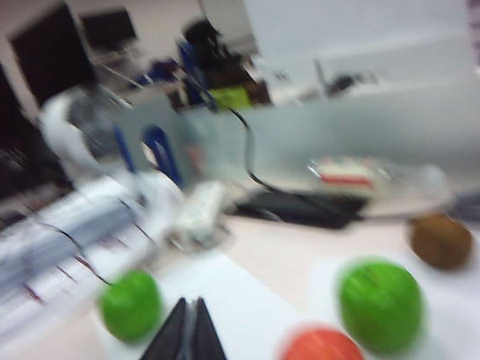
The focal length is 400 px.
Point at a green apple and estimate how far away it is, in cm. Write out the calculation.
Position in the image: (132, 305)
Endpoints: (116, 282), (150, 333)
Size in pixels = √((150 − 116)² + (333 − 282)²) = 61 px
Real size ≈ 7.6 cm
Depth = focal length × real size ÷ size in pixels = 400 × 7.6 ÷ 61 = 49.8 cm
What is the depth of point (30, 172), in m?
1.367
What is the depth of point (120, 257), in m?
0.681
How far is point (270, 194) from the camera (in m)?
0.784
